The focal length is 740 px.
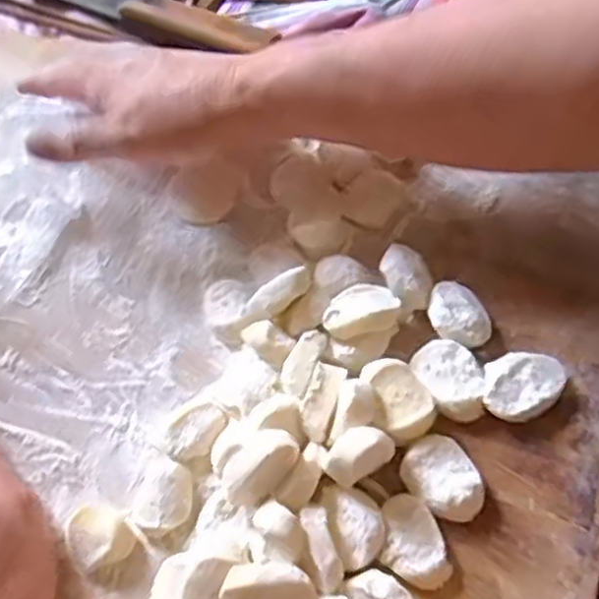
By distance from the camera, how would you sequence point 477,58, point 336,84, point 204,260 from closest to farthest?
point 477,58, point 336,84, point 204,260

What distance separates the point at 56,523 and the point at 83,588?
0.032 m

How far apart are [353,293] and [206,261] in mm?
90

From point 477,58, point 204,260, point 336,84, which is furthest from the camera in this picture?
point 204,260

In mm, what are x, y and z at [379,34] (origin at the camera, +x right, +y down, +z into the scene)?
(32, -105, 295)

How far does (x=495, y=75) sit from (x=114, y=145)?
17.4 cm

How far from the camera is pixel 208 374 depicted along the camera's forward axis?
35.2cm

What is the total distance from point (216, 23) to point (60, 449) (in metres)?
0.309

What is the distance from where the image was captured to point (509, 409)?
0.305 meters

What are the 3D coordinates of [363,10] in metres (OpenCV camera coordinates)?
(0.046, -0.209, 0.534)

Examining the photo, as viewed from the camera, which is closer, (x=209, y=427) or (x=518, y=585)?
(x=518, y=585)

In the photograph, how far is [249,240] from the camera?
38.1 centimetres

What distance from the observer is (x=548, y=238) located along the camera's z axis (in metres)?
0.349

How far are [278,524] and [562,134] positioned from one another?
18.2cm

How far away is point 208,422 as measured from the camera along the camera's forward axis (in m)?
0.331

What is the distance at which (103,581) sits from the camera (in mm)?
318

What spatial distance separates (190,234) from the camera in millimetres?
392

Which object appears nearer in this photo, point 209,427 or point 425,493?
point 425,493

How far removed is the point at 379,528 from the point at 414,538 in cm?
1.4

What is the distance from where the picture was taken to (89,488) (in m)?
0.339

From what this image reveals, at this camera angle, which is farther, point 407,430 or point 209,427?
point 209,427

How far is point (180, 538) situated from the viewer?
0.321 m

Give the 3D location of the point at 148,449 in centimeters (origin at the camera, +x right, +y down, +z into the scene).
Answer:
(-7.0, 6.9, 34.0)
